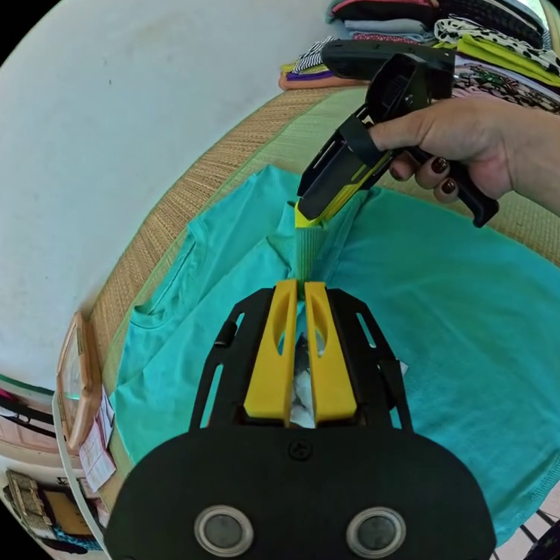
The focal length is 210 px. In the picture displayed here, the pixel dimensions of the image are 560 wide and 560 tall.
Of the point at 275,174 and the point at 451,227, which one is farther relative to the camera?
the point at 275,174

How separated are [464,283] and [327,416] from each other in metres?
0.291

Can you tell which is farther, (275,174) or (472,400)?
(275,174)

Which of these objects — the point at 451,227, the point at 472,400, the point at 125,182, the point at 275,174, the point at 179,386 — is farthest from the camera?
the point at 125,182

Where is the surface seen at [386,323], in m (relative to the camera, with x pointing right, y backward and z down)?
(0.143, -0.258, 0.058)

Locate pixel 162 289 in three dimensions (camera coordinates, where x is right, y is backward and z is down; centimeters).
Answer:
(-31.3, -51.6, 2.1)

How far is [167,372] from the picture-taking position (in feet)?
1.305

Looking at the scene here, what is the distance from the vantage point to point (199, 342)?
385 millimetres

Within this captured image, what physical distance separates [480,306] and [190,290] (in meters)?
0.534

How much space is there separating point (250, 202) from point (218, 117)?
2.456 ft

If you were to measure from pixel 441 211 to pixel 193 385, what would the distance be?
1.757 ft

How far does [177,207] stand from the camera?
711 millimetres

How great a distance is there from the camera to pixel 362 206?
1.143 ft

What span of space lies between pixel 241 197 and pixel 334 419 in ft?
1.764

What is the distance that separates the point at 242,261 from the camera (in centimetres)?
40.7

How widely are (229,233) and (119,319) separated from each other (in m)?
0.521

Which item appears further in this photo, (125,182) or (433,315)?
(125,182)

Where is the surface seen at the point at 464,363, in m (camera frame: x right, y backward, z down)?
(0.228, -0.185, 0.102)

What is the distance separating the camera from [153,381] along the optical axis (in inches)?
16.28

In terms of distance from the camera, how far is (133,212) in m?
0.843

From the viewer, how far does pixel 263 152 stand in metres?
0.605

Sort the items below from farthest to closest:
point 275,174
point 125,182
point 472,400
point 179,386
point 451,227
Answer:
point 125,182 > point 275,174 > point 179,386 > point 451,227 > point 472,400

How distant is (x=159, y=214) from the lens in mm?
766
